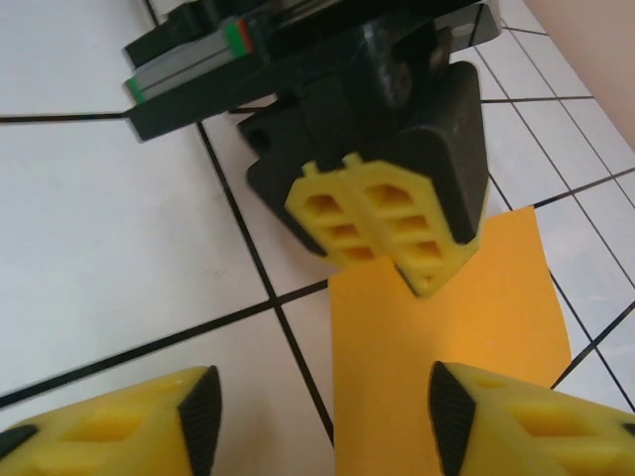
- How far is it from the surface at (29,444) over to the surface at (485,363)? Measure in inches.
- Roughly 6.9 inches
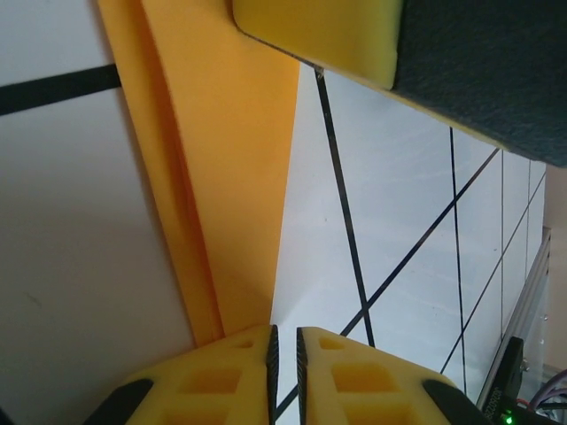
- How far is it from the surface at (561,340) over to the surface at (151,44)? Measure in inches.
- Roughly 29.0 inches
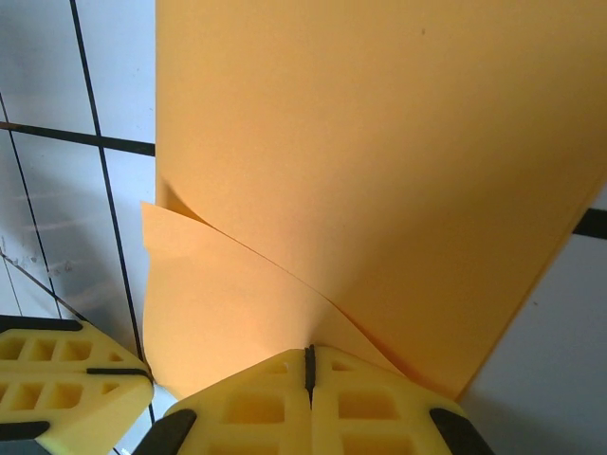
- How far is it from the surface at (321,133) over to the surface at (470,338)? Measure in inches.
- Roughly 1.9 inches
